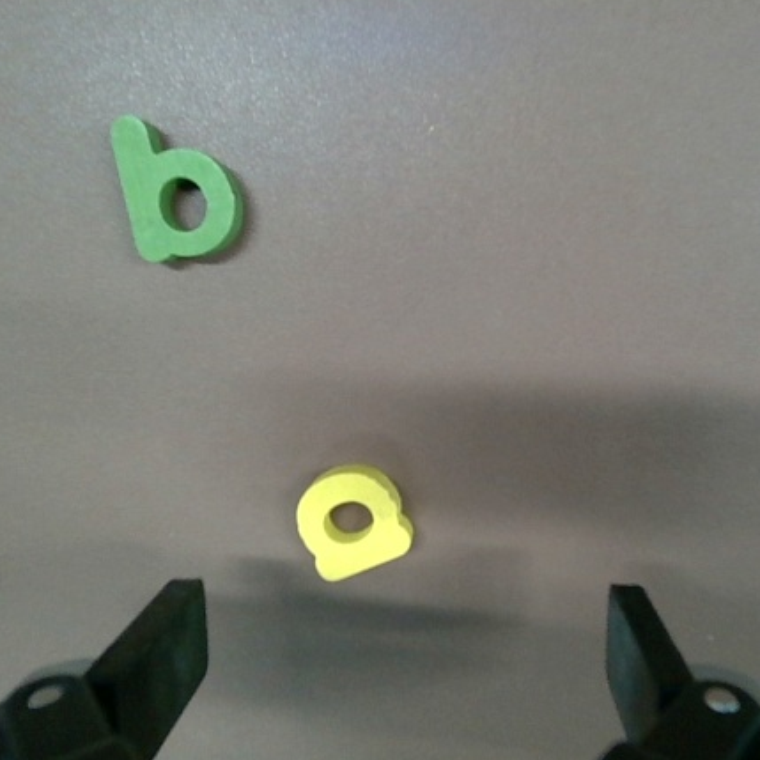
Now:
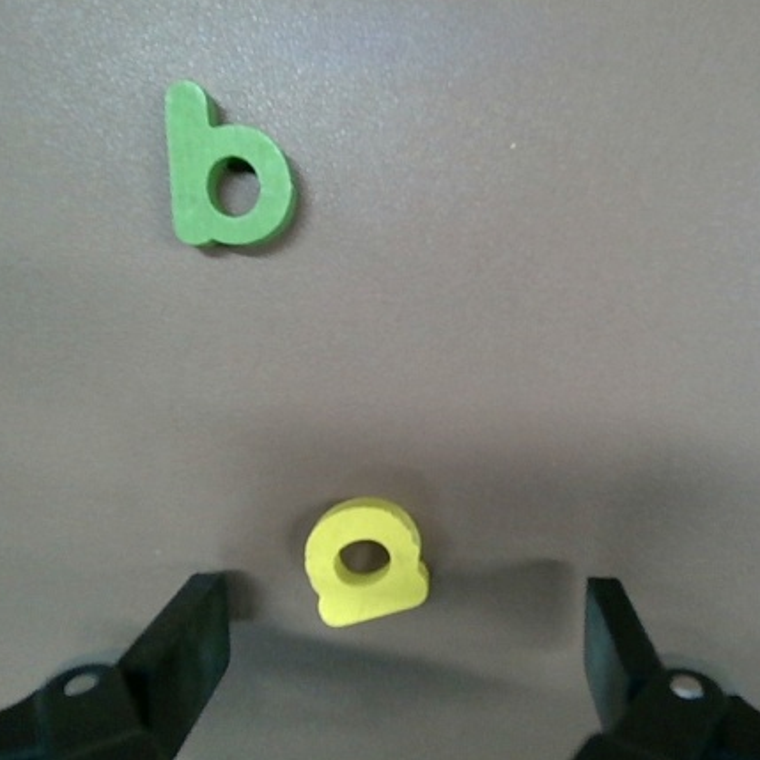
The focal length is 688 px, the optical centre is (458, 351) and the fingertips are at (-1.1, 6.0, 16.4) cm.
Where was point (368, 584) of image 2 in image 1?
[357, 541]
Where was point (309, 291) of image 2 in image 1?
[267, 287]
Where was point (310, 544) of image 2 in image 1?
[300, 511]
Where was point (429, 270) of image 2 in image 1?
[372, 253]
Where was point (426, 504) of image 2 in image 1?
[401, 464]
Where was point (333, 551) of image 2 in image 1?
[322, 515]
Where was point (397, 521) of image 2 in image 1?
[374, 483]
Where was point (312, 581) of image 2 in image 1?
[307, 544]
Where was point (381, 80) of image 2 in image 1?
[303, 86]
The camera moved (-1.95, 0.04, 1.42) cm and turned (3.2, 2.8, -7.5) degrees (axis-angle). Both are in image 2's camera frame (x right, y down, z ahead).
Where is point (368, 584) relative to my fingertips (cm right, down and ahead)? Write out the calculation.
Match in image 1: (357, 541)
Lens distortion: small
Corrected for the turn = (357, 541) rotated by (-3.2, -2.8, 7.5) degrees = (293, 567)
Disparity in x = 293 − 368 = -75 px
Pixels from centre = 293 − 458 = -165 px
Depth = (focal length × move right − pixels from centre × move ahead) / disparity = (688 × (-1.95) − (-165) × 1.42) / (-75) = (-1341.6 − (-234.3)) / (-75) = -1107.3 / (-75) = 14.8 cm
Right of the camera = (x − centre x) × depth / focal length = (368 − 458) × 14.8 / 688 = -1.9 cm
Down from the camera = (y − centre y) × depth / focal length = (584 − 351) × 14.8 / 688 = 5.0 cm
Offset = (right, down, depth) − fingertips = (-1.9, 5.0, 14.8) − (-1.1, 6.0, 16.4) = (-0.8, -1.0, -1.6) cm
Between the fingers? maybe
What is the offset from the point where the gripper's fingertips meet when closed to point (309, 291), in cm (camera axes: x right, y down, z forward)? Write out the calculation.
Match in image 1: (267, 287)
Lens distortion: small
Corrected for the turn = (267, 287) rotated by (-3.2, -2.8, 7.5) degrees = (239, 298)
Disparity in x = 239 − 309 = -70 px
Pixels from centre = 239 − 458 = -219 px
Depth = (focal length × move right − pixels from centre × move ahead) / disparity = (688 × (-1.95) − (-219) × 1.42) / (-70) = (-1341.6 − (-310.98)) / (-70) = -1030.62 / (-70) = 14.7 cm
Right of the camera = (x − centre x) × depth / focal length = (309 − 458) × 14.7 / 688 = -3.2 cm
Down from the camera = (y − centre y) × depth / focal length = (291 − 351) × 14.7 / 688 = -1.3 cm
Offset = (right, down, depth) − fingertips = (-3.2, -1.3, 14.7) − (-1.1, 6.0, 16.4) = (-2.1, -7.3, -1.7) cm
Between the fingers? no
